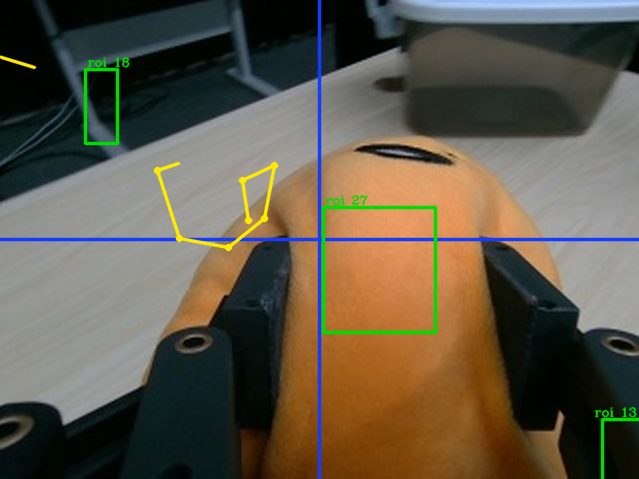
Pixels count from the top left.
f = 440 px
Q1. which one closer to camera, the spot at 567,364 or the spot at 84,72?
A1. The spot at 567,364.

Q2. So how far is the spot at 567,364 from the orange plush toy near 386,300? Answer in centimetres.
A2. 3.4 cm.

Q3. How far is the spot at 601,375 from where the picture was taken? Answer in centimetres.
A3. 5.9 cm.

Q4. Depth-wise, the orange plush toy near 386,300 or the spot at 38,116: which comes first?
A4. The orange plush toy near 386,300.

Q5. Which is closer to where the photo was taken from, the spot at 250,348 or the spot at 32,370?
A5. The spot at 250,348.

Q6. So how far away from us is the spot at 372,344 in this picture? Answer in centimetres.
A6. 8.2 cm.

